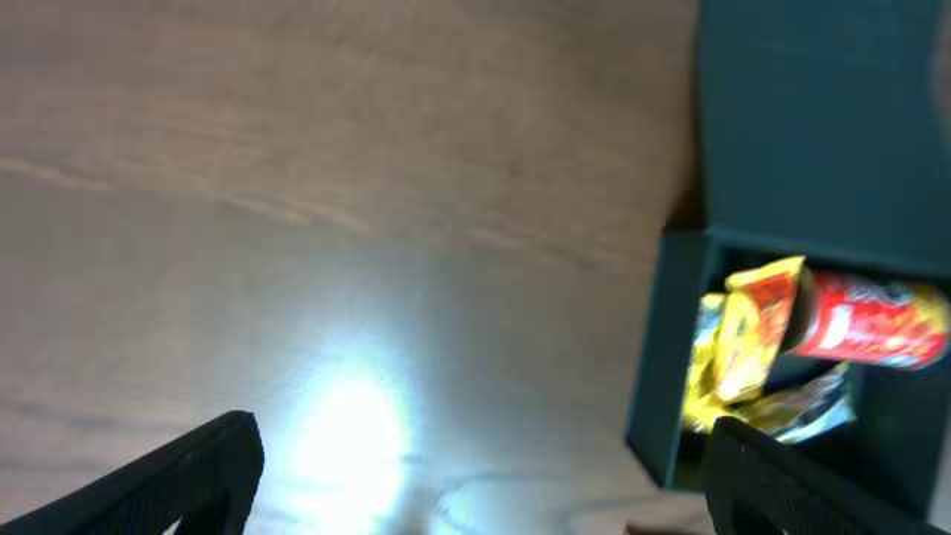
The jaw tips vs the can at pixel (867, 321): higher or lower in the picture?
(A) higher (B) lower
B
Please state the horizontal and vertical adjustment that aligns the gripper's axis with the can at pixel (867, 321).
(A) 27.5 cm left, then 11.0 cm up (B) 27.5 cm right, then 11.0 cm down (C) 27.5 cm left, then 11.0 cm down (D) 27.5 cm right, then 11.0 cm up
B
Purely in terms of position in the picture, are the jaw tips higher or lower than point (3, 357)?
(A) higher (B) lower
B
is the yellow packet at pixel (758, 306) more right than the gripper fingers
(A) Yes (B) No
A
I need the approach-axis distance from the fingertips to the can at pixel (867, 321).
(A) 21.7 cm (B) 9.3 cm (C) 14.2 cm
A
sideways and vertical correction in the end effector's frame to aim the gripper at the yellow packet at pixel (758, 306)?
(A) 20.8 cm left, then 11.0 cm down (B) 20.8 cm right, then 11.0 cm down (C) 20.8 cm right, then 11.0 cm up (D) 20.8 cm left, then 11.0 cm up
B
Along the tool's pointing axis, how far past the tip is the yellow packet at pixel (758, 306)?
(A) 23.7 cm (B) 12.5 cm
A
